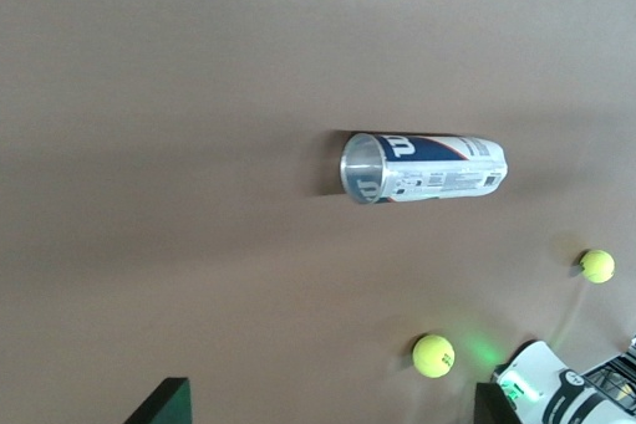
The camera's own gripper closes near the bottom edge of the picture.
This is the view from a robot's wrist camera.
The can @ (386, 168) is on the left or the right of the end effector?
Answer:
right
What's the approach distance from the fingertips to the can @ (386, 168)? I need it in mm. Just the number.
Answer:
337
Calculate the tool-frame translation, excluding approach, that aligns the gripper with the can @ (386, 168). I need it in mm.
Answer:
33 to the right and 92 up
